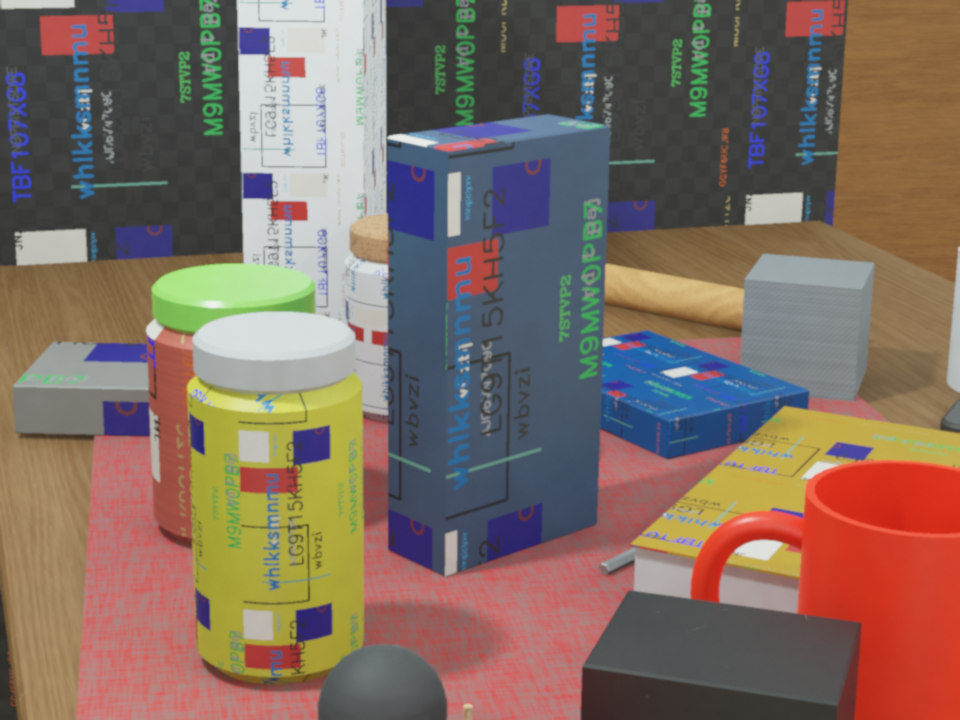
> In this picture, how far from the camera is the jar located at 276,495 (inches)? Reply in plain English.
Around 25.4 inches.
> In this picture, how far from the camera is the mug located at 873,576 (inches)? Reply in plain English.
Around 23.1 inches.
> In this picture, how far from the camera is point 374,68 (inches)? Reply in plain English.
Around 41.3 inches.
> In this picture, how far from the camera is the box located at 684,396 (inches)? Reply in plain English.
Around 37.0 inches.
> In this picture, how far from the camera is the cube located at 808,322 (inches)? Reply in plain English.
Around 39.3 inches.
> In this picture, how far from the camera is point 252,591 (inches)? Reply in plain English.
Around 25.9 inches.
> the depth at point 422,300 (inches)? Reply in plain English.
Depth: 29.3 inches.
> Can you tell how far point 558,328 is from the camera (inches)? Reply in plain English.
Depth: 30.7 inches.
